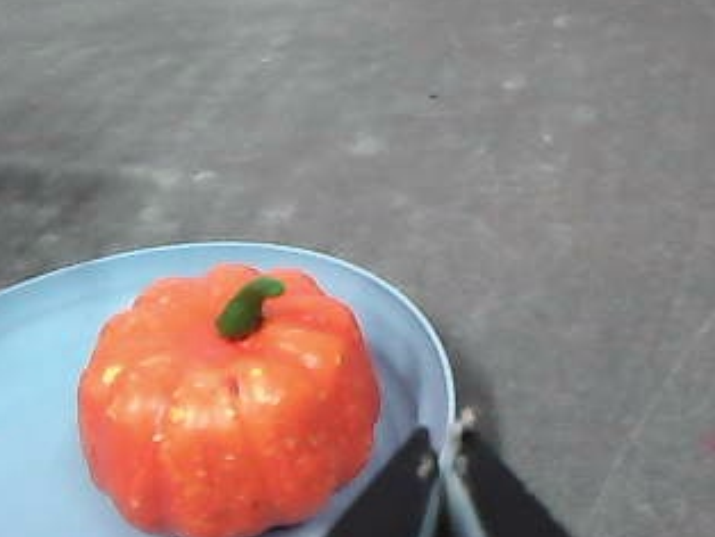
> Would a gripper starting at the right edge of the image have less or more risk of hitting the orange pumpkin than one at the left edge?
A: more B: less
B
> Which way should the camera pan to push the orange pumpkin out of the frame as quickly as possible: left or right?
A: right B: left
A
